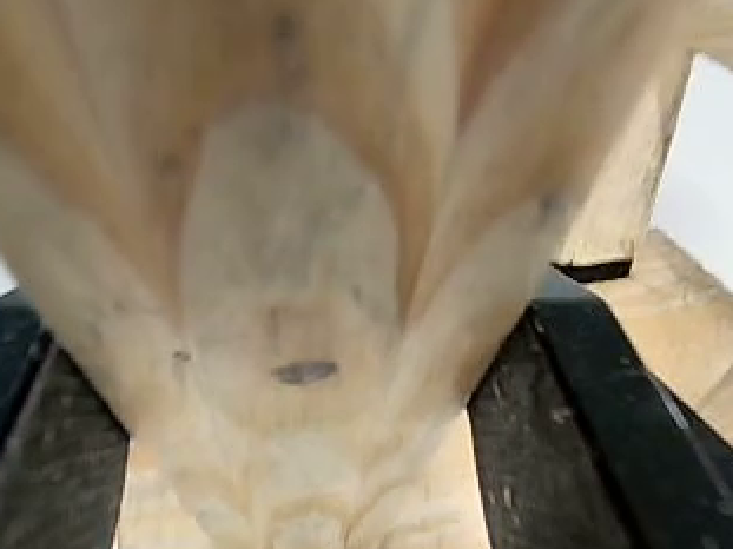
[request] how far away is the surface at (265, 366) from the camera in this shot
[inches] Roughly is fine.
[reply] approx. 3in
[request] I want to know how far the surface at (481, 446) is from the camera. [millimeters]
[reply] approx. 82mm
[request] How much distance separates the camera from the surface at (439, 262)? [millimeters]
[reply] approx. 59mm
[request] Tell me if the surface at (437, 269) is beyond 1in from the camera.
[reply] yep
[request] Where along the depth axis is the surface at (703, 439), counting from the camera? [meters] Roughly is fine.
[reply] approx. 0.06m
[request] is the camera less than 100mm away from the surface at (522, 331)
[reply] yep
